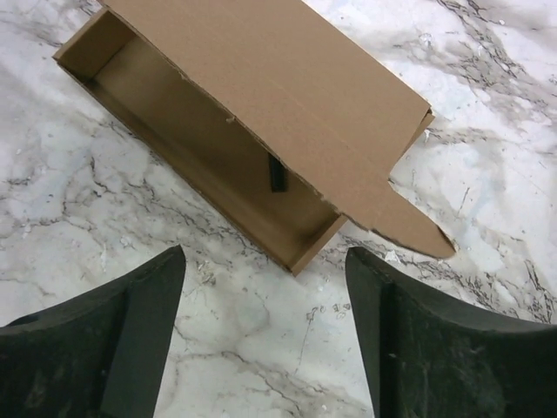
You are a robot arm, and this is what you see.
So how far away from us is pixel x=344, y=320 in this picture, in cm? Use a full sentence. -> The distance between the lens and pixel x=344, y=320 is 22.4 cm.
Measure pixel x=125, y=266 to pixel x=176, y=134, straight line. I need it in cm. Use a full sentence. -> The distance from pixel x=125, y=266 to pixel x=176, y=134 is 9.5 cm.
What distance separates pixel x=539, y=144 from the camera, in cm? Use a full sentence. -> The camera sees pixel x=539, y=144 at a depth of 24.2 cm.
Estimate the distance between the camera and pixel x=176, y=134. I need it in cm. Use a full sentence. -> The picture puts pixel x=176, y=134 at a depth of 23.3 cm.
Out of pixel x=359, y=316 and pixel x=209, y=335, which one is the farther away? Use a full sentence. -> Of pixel x=359, y=316 and pixel x=209, y=335, the one farther from the camera is pixel x=209, y=335.
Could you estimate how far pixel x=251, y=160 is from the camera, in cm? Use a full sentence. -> Pixel x=251, y=160 has a depth from the camera of 23.3 cm.
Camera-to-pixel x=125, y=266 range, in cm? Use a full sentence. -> Pixel x=125, y=266 has a depth from the camera of 22.6 cm.
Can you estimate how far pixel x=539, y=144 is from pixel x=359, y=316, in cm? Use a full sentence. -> The Euclidean distance from pixel x=359, y=316 to pixel x=539, y=144 measures 21.0 cm.
